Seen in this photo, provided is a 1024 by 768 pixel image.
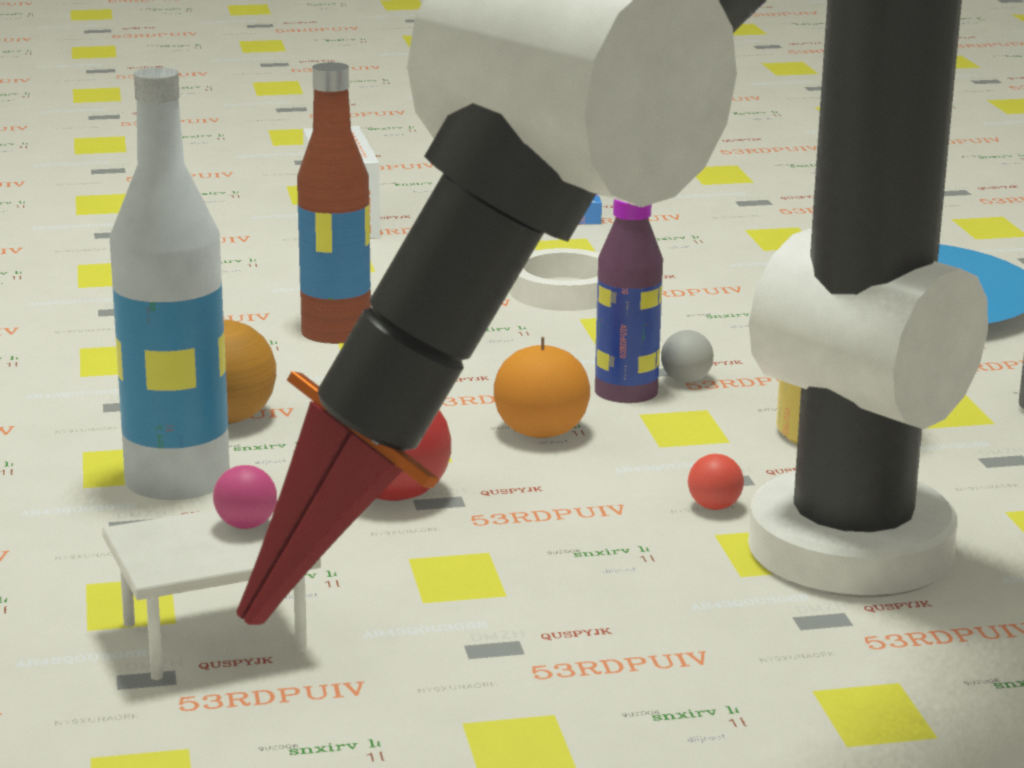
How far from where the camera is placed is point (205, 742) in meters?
1.245

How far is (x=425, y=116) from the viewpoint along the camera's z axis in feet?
3.394

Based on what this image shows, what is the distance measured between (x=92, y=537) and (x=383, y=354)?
0.527 metres

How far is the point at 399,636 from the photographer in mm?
1362

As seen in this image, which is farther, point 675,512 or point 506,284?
point 675,512

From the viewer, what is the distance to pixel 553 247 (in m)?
2.064

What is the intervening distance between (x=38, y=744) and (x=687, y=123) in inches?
21.09

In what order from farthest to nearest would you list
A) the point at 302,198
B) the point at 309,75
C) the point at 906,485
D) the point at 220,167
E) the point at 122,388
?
the point at 309,75 → the point at 220,167 → the point at 302,198 → the point at 122,388 → the point at 906,485

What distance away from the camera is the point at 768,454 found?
1.626 metres

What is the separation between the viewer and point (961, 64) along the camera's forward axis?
2.745 m

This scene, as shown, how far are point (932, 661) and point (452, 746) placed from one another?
312 mm

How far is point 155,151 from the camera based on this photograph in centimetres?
146.7

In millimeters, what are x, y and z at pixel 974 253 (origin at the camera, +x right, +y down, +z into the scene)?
(430, -121, 2011)

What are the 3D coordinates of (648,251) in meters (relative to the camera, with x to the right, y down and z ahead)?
(0.106, -0.102, 1.674)

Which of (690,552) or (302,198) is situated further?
(302,198)

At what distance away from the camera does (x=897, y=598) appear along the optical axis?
1416mm

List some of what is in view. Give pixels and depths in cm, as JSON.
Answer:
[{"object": "ball", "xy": [245, 496], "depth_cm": 132.8}]

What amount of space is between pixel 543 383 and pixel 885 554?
0.321m
